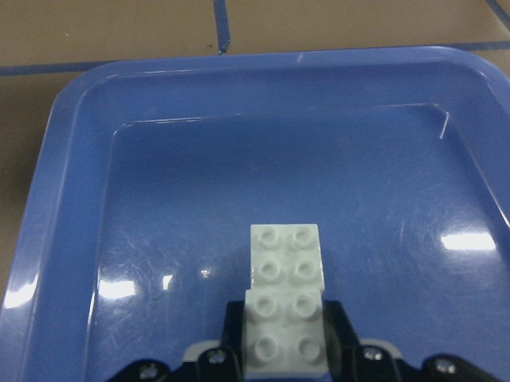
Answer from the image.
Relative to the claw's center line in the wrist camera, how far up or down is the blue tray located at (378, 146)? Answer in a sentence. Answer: The gripper's vertical error to the blue tray, expressed in its own frame, is 3.1 inches up.
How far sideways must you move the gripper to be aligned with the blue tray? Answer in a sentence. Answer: The side offset from the fingertips to the blue tray works out to 2.5 inches to the right.
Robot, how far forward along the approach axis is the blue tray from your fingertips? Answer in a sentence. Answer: To be level with the blue tray, the gripper must still advance 3.0 inches.
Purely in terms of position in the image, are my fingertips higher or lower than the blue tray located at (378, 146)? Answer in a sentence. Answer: In the image, the fingertips appear lower than the blue tray located at (378, 146).
